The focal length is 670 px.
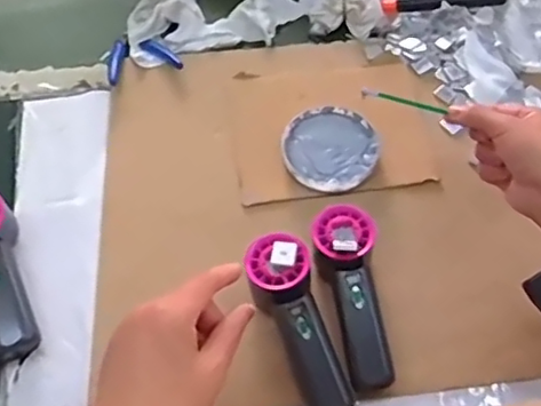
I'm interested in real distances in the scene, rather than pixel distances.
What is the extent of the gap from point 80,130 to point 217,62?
0.570 feet

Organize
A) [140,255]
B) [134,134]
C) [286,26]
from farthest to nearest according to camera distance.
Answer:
1. [286,26]
2. [134,134]
3. [140,255]

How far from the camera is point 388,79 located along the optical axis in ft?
2.492

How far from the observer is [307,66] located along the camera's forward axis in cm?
76.9

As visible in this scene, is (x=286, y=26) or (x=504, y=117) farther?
(x=286, y=26)

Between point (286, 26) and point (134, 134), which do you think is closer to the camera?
point (134, 134)

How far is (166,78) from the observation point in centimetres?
77.0

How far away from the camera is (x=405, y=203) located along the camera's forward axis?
674 mm

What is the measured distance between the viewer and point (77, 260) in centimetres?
66.2

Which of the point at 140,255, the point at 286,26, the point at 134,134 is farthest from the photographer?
the point at 286,26

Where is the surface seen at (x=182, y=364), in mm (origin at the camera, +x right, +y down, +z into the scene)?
(-55, 101, 439)

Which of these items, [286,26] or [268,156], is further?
[286,26]

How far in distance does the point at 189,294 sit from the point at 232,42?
0.427 metres

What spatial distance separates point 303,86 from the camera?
0.757m

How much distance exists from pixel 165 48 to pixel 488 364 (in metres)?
0.497

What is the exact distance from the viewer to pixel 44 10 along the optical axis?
0.900 metres

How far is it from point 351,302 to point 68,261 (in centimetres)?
27.4

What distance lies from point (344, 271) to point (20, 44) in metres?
0.572

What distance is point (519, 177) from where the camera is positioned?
1.824ft

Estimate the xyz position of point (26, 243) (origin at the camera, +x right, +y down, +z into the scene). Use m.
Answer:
(-0.232, 0.037, 0.672)

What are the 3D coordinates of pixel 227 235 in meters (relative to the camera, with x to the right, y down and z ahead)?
(-0.042, 0.031, 0.671)

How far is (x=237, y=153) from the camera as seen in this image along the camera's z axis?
714 mm

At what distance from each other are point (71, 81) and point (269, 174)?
262 millimetres
